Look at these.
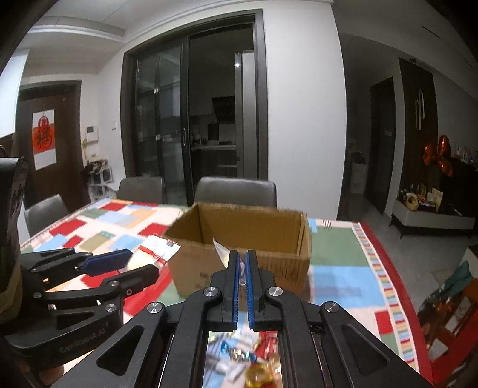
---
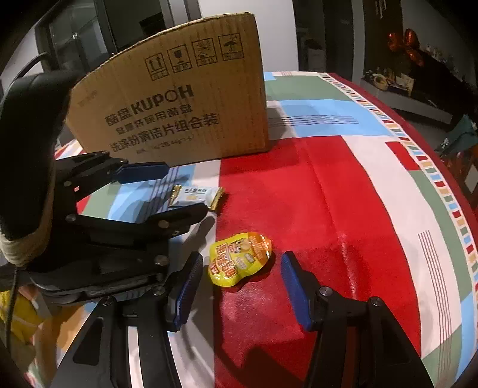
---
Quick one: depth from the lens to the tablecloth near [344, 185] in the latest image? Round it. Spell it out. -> Sixteen centimetres.
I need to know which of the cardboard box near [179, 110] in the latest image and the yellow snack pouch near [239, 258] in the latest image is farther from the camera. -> The cardboard box.
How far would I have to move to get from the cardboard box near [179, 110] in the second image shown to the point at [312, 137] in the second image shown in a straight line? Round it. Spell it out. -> Sixteen centimetres.
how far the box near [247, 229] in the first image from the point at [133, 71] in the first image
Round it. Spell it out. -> Two hundred twenty centimetres.
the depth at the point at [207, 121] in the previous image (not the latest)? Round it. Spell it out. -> Three hundred sixty-three centimetres.
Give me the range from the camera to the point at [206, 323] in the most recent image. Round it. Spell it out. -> Ten centimetres.
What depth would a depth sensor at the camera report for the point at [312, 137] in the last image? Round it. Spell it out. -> Twenty-one centimetres.
